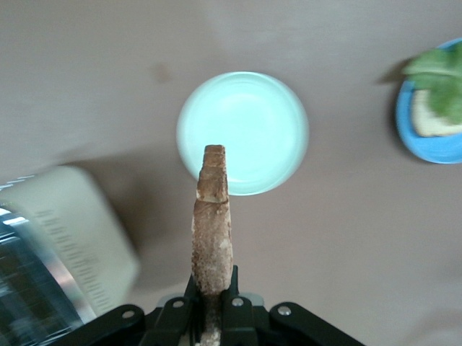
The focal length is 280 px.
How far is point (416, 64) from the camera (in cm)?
42.3
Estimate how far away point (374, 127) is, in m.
0.481
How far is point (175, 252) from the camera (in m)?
0.534
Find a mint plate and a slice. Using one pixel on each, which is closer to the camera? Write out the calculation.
Mint plate: at (242, 133), depth ~ 46.7 cm
Slice: at (212, 231), depth ~ 13.7 cm
Comparison: 13.7 < 46.7
Answer: slice
